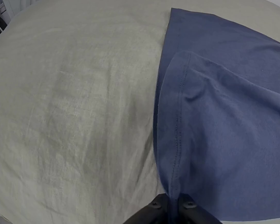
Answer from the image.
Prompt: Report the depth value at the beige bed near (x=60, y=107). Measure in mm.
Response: 153 millimeters.

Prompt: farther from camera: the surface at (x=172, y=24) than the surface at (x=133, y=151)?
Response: Yep.

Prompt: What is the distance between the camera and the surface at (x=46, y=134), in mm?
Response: 138 millimeters.

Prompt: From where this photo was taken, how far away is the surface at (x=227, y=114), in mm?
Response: 133 millimeters.

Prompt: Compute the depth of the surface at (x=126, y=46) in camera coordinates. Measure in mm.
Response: 190 millimeters.

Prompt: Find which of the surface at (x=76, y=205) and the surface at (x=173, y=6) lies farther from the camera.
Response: The surface at (x=173, y=6).

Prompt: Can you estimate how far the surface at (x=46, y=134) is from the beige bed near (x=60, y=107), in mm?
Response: 33 millimeters.

